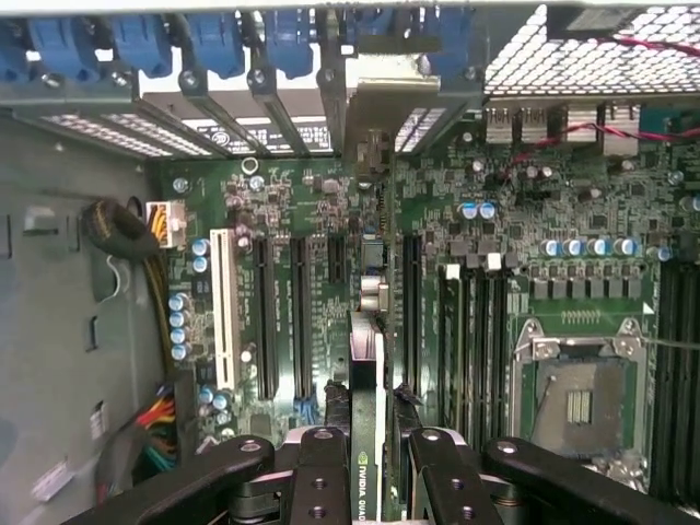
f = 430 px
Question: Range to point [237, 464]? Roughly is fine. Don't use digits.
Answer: four inches

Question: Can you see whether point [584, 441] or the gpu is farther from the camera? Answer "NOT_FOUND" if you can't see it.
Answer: point [584, 441]

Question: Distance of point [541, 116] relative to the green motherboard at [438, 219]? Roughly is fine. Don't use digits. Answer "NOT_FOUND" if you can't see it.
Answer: three inches

